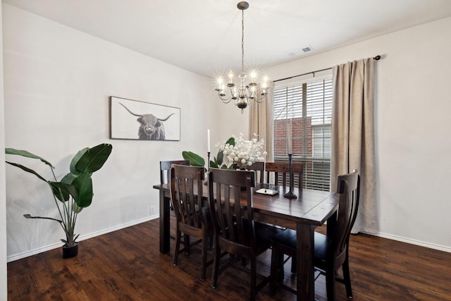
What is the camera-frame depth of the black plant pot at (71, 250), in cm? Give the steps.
Opposite edges: (62, 250), (78, 250)
Real span parallel to the image plane ≈ 18.3 cm
Span in pixels = 78 − 62 = 16 px
Focal length ≈ 220 px
Distance = focal length × real span ÷ span in pixels = 220 × 18.3 ÷ 16 = 251.6 cm
